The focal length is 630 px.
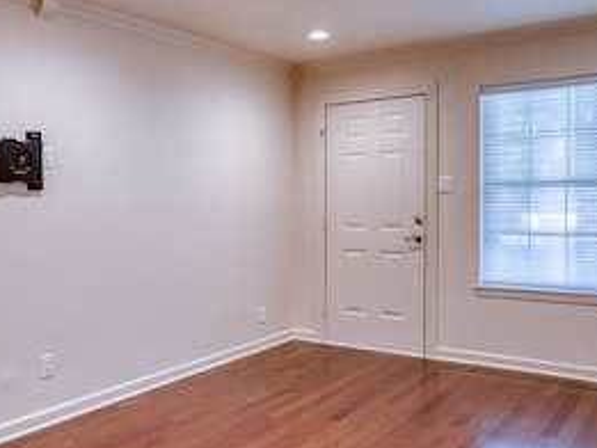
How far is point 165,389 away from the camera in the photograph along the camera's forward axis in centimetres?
422

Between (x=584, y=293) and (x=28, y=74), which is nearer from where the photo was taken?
(x=28, y=74)

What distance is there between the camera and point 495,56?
453cm

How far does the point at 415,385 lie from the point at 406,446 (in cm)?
104

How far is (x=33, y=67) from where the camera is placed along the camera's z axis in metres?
3.50

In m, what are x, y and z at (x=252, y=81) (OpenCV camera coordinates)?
(-0.37, -1.17, 5.08)

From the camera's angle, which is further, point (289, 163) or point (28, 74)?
point (289, 163)

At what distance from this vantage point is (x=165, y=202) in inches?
171

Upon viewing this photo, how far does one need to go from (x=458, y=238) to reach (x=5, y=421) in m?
3.22

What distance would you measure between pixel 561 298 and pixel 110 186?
10.2ft

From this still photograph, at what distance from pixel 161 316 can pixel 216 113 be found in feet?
5.10

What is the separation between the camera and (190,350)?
15.0 ft

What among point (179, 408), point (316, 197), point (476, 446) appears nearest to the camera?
point (476, 446)

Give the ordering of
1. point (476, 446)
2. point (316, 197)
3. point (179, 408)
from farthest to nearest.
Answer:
point (316, 197), point (179, 408), point (476, 446)

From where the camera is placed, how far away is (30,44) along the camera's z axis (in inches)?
137

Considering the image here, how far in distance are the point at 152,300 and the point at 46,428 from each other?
3.33 ft

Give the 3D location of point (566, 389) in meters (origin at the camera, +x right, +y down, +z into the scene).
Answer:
(1.73, 1.06, 4.12)

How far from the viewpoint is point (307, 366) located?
474 cm

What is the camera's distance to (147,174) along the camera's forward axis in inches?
166

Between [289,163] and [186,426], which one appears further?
[289,163]

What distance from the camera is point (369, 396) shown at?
13.3ft

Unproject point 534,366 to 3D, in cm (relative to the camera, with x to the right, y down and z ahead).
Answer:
(165, 99, 447)

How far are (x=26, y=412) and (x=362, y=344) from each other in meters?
2.68
